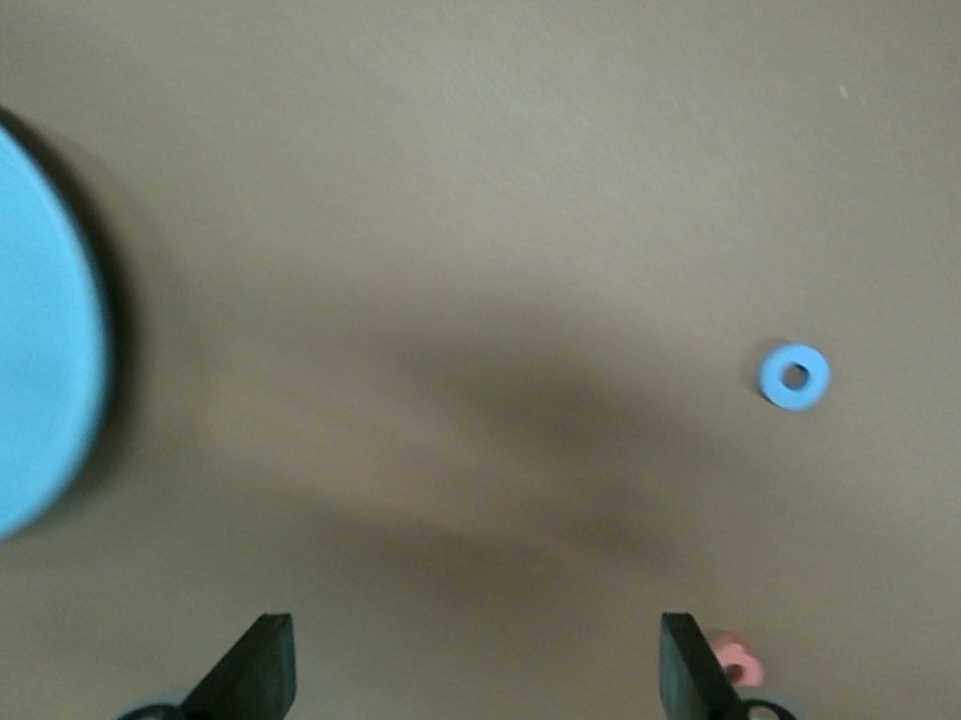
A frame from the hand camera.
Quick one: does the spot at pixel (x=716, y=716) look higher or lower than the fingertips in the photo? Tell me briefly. The spot at pixel (x=716, y=716) is lower in the photo.
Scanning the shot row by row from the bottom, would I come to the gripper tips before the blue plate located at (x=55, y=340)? Yes.
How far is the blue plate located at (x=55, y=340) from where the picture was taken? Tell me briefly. Estimated at 251 millimeters.
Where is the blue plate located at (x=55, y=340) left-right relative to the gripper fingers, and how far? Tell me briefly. About 179 millimeters left.
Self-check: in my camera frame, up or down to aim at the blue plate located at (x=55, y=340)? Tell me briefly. Direction: up.
